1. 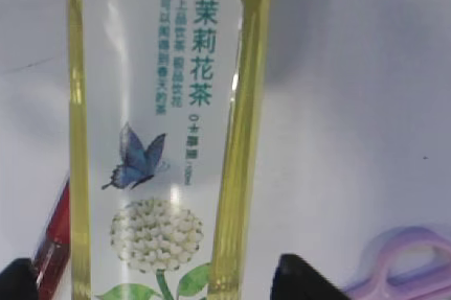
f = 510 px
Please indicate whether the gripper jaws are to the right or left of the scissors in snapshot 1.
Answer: Left.
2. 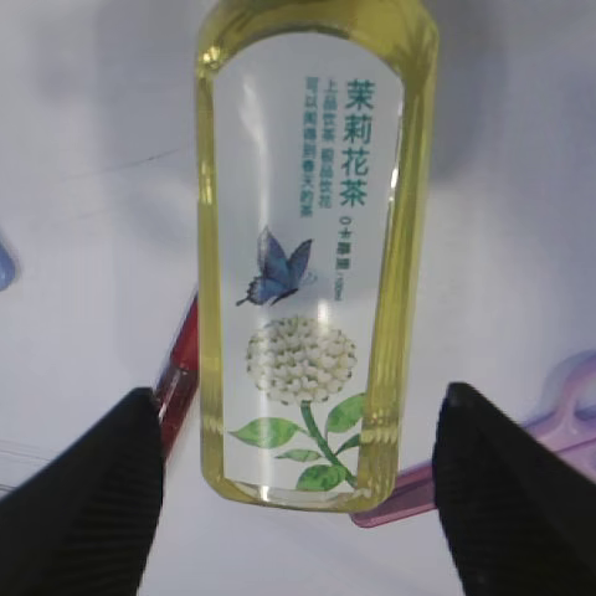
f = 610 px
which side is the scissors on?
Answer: Right.
